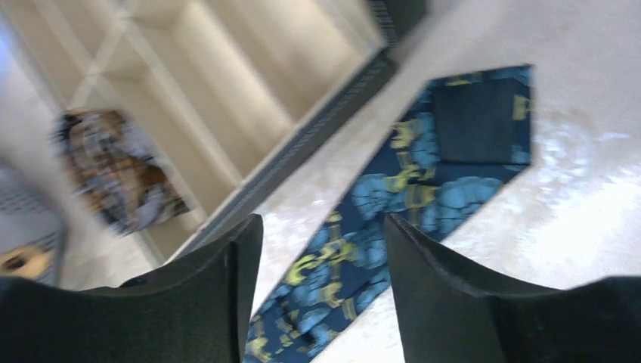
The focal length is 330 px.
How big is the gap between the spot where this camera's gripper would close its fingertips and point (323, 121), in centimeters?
7.4

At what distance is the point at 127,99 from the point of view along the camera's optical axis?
26.7 centimetres

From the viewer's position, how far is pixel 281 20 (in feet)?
0.781

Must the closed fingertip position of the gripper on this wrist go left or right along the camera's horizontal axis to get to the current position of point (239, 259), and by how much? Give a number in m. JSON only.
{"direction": "left", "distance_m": 0.026}

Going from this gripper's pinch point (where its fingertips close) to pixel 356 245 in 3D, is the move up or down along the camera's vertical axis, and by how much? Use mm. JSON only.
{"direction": "down", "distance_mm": 28}

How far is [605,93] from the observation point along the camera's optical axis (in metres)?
0.175

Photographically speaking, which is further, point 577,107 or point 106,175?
point 106,175

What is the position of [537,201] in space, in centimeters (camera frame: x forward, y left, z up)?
(19.7, -12.7, -0.9)

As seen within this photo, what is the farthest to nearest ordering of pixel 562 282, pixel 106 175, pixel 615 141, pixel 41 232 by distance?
pixel 41 232 → pixel 106 175 → pixel 562 282 → pixel 615 141

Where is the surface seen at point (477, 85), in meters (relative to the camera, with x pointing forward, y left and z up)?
(0.194, -0.090, 0.061)

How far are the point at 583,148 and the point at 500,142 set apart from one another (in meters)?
0.043

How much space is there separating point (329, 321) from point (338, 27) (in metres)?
0.217

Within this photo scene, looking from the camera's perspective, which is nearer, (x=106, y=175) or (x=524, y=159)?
(x=524, y=159)

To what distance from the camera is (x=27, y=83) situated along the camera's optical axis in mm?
399

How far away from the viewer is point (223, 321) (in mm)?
90

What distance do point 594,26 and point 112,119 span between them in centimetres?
31.5

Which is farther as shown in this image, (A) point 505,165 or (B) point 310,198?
(B) point 310,198

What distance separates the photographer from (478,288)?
67 mm

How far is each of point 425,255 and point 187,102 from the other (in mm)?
206

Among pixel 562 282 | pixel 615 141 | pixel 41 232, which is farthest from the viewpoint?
pixel 41 232

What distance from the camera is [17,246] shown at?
0.331 meters

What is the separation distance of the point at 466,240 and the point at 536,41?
4.94 inches

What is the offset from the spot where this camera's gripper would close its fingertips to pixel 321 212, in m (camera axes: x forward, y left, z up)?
(0.109, 0.002, -0.004)

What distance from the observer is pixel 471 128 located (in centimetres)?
19.8

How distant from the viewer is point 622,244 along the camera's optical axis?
18.3cm

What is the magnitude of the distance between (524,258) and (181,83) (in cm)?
26.5

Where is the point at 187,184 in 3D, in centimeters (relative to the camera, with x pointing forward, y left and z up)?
(24.7, 10.5, 0.2)
